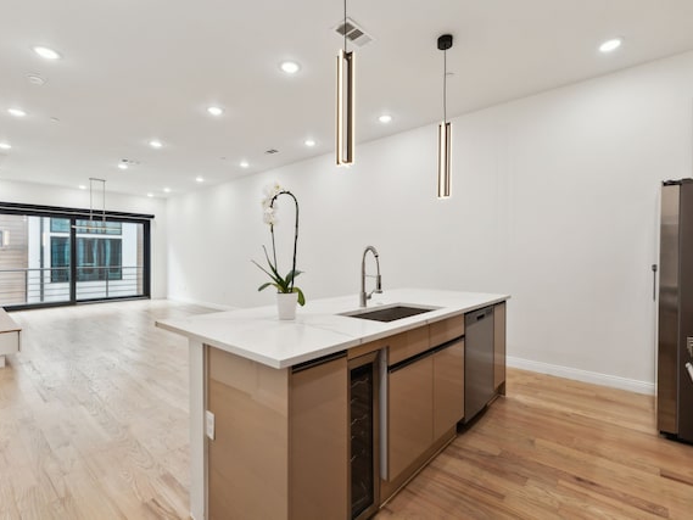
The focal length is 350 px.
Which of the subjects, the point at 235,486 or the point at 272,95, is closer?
the point at 235,486

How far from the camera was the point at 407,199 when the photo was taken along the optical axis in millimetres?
4651

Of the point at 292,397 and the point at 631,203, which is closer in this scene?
the point at 292,397

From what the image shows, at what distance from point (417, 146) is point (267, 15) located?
8.54ft

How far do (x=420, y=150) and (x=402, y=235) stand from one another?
43.9 inches

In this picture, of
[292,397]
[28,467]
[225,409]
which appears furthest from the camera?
[28,467]

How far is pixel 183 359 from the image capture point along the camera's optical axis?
13.4 ft

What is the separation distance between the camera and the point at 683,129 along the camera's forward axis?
293 cm

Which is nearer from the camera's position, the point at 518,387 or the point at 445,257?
the point at 518,387

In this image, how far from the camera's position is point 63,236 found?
8193mm

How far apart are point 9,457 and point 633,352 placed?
4.76m

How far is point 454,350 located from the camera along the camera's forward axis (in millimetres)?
2302

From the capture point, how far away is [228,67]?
310cm

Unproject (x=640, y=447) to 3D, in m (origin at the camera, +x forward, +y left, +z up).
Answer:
(2.30, -1.89, -1.21)

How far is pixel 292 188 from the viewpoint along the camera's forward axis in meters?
6.36

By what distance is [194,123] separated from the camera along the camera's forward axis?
439 cm

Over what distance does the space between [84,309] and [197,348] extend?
8044 millimetres

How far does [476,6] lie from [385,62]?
869 mm

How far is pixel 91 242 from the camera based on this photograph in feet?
28.4

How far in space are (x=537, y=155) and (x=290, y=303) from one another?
3.13 meters

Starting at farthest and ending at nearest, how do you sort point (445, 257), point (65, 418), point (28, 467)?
point (445, 257), point (65, 418), point (28, 467)

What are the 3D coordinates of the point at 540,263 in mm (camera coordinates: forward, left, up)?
(3646, -1989, -38)

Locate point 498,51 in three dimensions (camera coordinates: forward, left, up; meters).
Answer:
(2.87, -1.23, 1.69)
